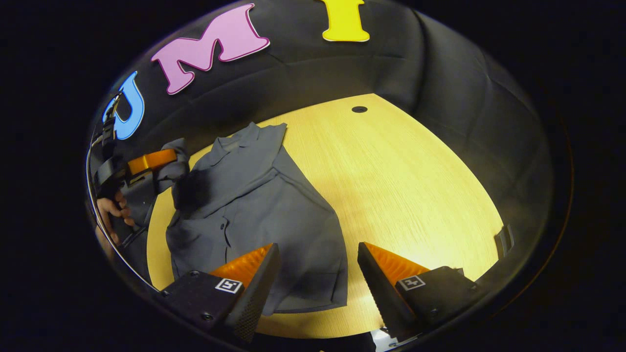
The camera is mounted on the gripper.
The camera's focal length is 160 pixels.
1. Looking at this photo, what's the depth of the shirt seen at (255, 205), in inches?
~12 in
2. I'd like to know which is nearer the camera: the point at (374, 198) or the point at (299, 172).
the point at (374, 198)
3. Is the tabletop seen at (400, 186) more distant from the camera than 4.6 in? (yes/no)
yes
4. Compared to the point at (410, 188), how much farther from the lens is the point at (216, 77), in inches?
~2 in
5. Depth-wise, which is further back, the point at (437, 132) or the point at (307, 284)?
the point at (437, 132)
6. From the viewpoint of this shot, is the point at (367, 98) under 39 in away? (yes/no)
yes
